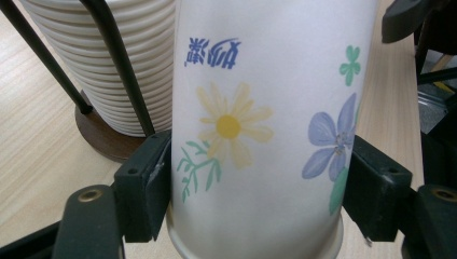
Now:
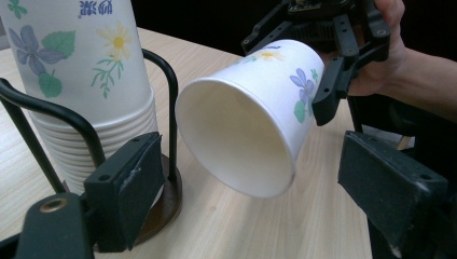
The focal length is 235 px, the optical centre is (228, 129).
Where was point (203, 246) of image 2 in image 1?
hidden
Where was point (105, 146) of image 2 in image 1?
[123, 36]
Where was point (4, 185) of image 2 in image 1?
[20, 95]
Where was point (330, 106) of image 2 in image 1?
moved
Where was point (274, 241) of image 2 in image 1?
hidden
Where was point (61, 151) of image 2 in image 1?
[68, 45]
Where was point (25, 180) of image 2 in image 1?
[40, 91]
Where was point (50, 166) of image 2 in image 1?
[61, 71]
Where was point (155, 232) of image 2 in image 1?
hidden
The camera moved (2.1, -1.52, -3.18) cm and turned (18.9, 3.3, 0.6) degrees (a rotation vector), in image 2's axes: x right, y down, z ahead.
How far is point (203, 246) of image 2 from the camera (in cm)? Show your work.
Match in image 1: hidden, so can't triangulate
Estimated depth ≈ 19.7 cm
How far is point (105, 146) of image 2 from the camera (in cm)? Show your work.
Match in image 1: (123, 36)
Lens distortion: small
Without the rotation = (123, 36) rotated by (-18.9, -3.3, -0.6) degrees = (114, 118)
Disparity in y = 118 − 146 = -28 px
Pixels from centre = 118 − 129 = -11 px
Depth = (focal length × move down − pixels from centre × move ahead) ÷ disparity = (235 × (-1.52) − (-11) × (-3.18)) ÷ (-28) = (-357.2 − 34.98) ÷ (-28) = -392.18 ÷ (-28) = 14.0 cm
